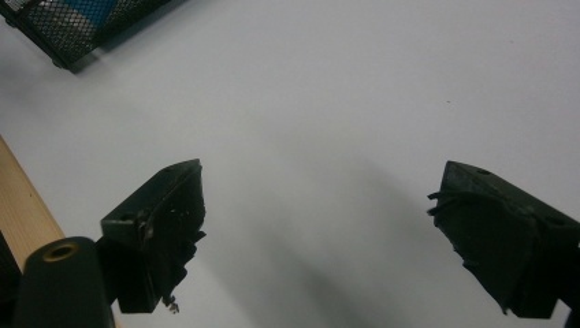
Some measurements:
Can you tell how far the point at (149, 294) is from the camera, in cm? Round it. Answer: 7
Can you tell how far the point at (454, 63) is from the camera, in cm? Round it. Answer: 22
Can you tell how far the point at (482, 189) is from the camera, in cm? Round it. Answer: 8
Can you tell how far the point at (60, 69) is from the camera, in cm? Round it. Answer: 27
Can you tell how far the point at (576, 168) is from the camera, in cm? Round it. Answer: 17
Can you tell how far the point at (543, 119) is from the camera, in cm? Round it. Answer: 19
